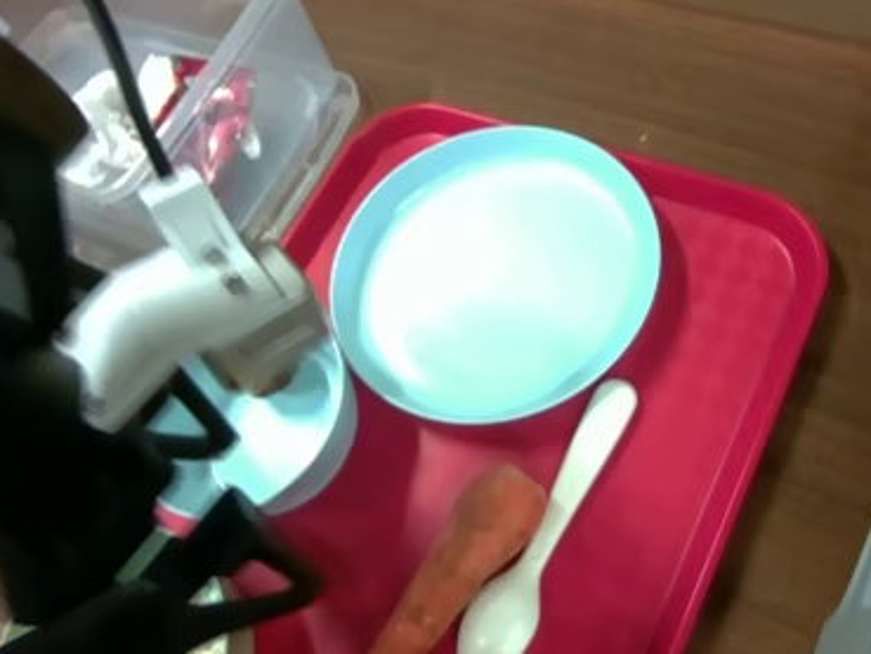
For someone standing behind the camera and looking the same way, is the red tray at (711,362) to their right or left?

right

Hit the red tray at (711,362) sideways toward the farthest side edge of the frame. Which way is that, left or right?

left

